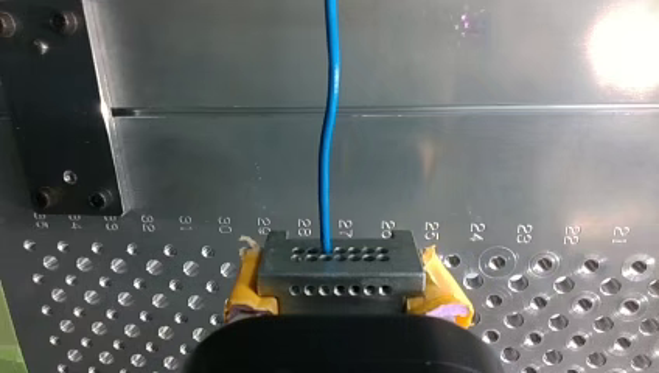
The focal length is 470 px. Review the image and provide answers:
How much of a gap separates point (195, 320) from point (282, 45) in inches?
5.93

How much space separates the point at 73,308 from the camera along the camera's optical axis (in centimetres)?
26.1

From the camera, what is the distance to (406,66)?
19.2 cm

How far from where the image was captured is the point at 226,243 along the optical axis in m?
0.233

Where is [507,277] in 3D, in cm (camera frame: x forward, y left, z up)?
(21.8, -8.1, -3.6)

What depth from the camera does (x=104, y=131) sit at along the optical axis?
218 millimetres

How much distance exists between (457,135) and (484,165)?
0.017 metres

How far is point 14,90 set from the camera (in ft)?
0.715

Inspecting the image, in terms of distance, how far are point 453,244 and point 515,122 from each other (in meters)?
0.061

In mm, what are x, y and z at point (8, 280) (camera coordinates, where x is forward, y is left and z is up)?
(261, 180, -45)

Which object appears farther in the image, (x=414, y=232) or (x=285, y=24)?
(x=414, y=232)

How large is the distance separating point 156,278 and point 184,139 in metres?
0.080

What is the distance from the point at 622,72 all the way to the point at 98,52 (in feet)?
0.713

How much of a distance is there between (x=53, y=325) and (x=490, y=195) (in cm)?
24.8

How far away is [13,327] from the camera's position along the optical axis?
0.273 meters

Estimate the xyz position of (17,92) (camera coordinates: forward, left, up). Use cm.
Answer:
(21.8, 14.6, 5.0)

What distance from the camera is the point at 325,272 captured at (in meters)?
0.112

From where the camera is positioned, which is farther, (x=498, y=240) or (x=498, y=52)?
(x=498, y=240)

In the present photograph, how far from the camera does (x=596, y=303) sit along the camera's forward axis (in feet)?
0.707

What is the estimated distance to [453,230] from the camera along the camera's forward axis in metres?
0.214

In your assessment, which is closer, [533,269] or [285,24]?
[285,24]
